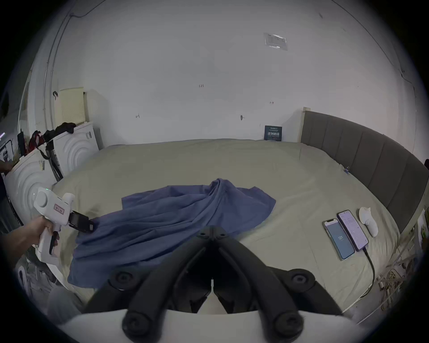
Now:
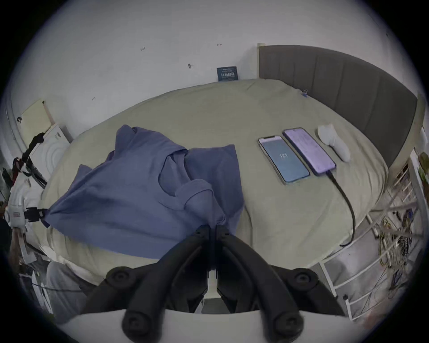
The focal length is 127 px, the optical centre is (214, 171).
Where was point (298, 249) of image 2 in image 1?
out of view
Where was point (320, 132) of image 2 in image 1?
[360, 214]
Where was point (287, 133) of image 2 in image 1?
[340, 216]
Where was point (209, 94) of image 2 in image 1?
[267, 158]
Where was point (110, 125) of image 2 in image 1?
[155, 156]
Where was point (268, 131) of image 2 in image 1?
[328, 214]
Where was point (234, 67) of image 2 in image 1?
[280, 128]
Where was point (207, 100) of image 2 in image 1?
[269, 166]
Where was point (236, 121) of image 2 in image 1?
[305, 200]
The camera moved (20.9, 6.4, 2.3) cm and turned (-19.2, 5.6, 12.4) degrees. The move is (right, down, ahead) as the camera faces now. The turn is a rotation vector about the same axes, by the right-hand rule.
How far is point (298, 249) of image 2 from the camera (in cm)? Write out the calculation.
Same point in image 1: out of view, so can't triangulate
Depth by eye ≈ 14.1 cm
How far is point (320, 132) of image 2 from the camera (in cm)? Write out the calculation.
Same point in image 1: (360, 214)
Lens distortion: too large to triangulate
Depth by eye ≈ 28.4 cm
